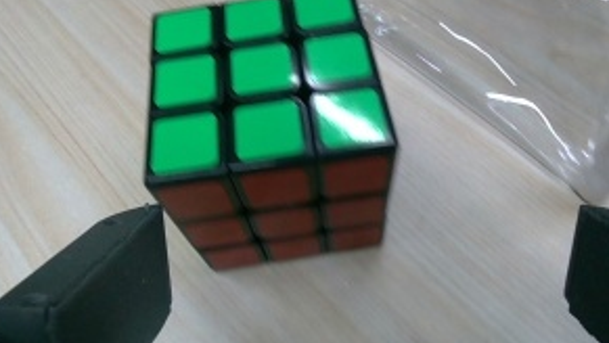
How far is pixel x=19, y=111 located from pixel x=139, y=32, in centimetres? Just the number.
5.9
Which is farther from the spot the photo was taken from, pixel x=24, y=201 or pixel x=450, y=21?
pixel x=450, y=21
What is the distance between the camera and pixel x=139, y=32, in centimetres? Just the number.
21.0
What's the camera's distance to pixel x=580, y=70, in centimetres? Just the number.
17.6
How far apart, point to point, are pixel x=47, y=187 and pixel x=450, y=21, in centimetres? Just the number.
17.4
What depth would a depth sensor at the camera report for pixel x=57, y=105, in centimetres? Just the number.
19.1
